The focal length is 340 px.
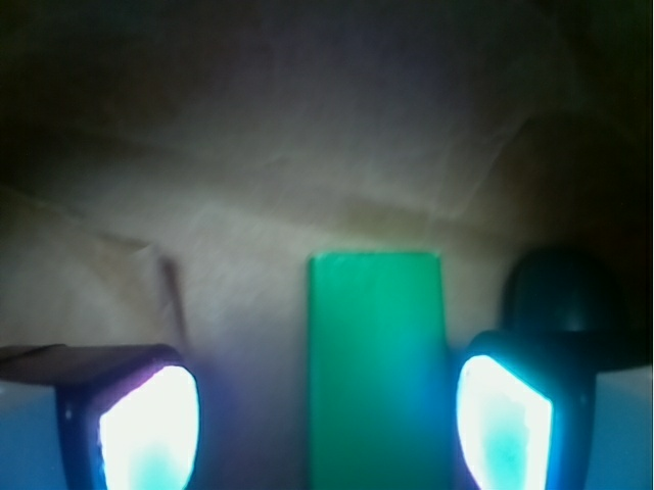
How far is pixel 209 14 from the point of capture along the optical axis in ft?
0.181
